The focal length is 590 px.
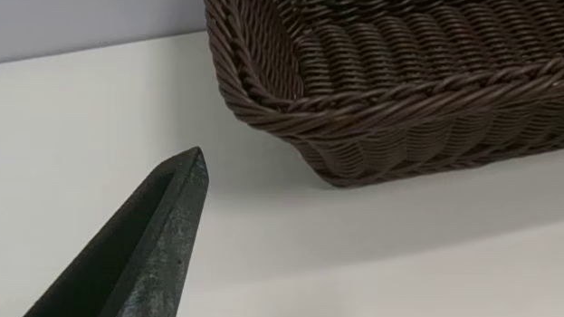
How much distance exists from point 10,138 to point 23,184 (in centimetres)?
4.4

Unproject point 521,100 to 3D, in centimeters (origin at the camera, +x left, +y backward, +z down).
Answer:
(-10.2, -23.7, -2.5)

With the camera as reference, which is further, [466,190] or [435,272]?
[466,190]

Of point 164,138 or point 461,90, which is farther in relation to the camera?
point 164,138

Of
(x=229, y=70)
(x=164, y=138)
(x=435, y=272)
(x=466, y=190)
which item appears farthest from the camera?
(x=164, y=138)

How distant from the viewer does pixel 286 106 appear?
9.67 inches

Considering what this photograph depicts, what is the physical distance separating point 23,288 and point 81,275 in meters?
0.272

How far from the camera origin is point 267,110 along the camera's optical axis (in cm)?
24.6

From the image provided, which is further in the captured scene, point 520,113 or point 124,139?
point 124,139

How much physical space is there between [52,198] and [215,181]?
0.097 meters

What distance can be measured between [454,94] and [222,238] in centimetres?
15.7

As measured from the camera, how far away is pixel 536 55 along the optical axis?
1.172 ft

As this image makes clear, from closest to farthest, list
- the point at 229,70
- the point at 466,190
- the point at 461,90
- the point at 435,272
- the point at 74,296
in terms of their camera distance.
the point at 74,296 < the point at 461,90 < the point at 229,70 < the point at 435,272 < the point at 466,190

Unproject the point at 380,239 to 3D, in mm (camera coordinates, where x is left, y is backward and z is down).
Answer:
(-54, -310, 44)

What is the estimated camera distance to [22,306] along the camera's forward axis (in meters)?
0.325

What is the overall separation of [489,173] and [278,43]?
0.149m

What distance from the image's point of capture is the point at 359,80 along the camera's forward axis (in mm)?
368

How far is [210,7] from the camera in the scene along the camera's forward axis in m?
0.284

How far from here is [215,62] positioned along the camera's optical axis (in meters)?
0.265

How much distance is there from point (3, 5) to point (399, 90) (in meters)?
0.301

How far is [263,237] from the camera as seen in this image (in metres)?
0.325

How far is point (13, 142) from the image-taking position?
405 millimetres

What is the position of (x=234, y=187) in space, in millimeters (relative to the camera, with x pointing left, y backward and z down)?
(25, -349, 18)
